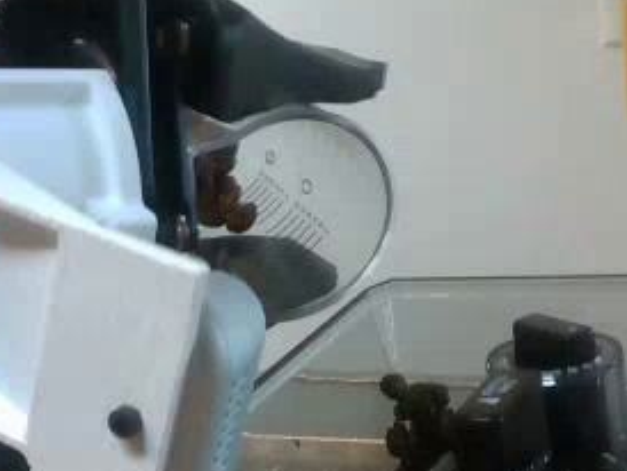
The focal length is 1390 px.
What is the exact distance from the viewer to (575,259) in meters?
1.148

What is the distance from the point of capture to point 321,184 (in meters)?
0.350

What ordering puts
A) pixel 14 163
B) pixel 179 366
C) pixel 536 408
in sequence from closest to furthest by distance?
pixel 179 366, pixel 14 163, pixel 536 408

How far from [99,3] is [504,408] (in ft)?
0.416

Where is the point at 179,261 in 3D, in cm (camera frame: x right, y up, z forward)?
(-2.2, -0.4, 22.8)

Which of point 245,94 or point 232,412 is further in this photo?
point 245,94

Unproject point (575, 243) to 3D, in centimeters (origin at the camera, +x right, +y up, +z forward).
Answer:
(21.1, -0.7, 114.5)

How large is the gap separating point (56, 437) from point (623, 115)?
0.924 m

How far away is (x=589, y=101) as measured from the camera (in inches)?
44.05

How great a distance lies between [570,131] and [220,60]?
86.0 centimetres

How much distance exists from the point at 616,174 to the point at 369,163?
80.9 centimetres

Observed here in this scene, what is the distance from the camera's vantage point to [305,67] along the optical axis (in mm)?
327

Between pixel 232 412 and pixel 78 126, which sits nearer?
pixel 232 412

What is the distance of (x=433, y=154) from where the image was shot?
1.183 metres

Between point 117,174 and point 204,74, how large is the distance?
0.115 feet

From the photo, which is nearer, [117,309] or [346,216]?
[117,309]

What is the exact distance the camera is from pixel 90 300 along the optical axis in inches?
9.20

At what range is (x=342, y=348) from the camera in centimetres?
39.9

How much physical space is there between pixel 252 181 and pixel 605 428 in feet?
0.353

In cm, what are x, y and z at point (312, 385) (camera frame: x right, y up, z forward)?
(0.0, -4.1, 38.2)

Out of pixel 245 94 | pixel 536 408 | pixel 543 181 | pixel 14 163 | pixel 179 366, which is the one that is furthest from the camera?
pixel 543 181

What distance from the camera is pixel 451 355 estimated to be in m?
0.419

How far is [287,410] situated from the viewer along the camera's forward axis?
36.8 centimetres
